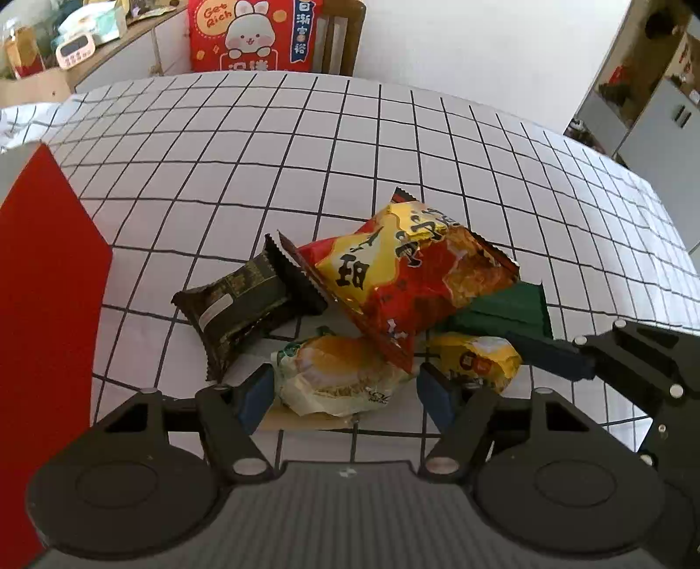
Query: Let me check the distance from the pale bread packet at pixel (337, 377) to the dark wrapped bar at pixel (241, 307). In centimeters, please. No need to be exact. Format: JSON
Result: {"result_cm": 6}
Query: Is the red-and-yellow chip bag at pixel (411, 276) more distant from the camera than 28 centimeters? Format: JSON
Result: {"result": false}
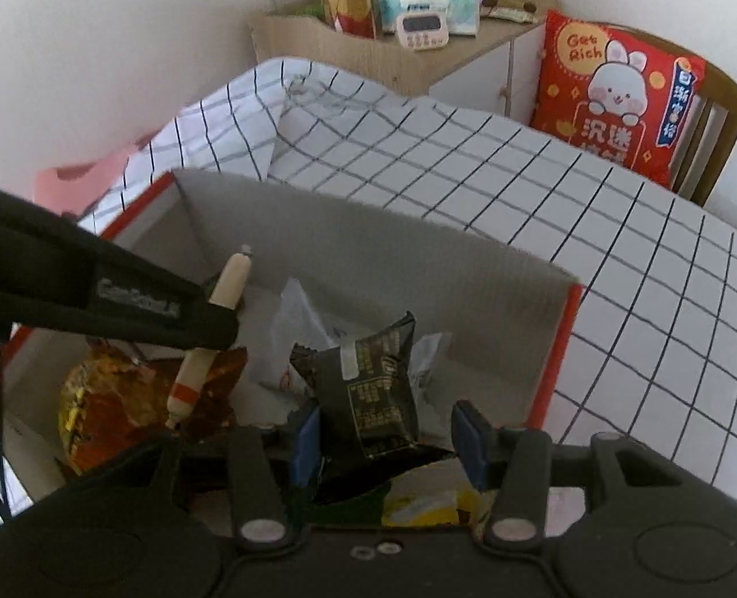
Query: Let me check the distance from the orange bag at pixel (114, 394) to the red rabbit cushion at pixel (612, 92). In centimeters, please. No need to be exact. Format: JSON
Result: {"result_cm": 92}
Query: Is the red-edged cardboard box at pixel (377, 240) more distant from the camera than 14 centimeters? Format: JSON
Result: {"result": true}
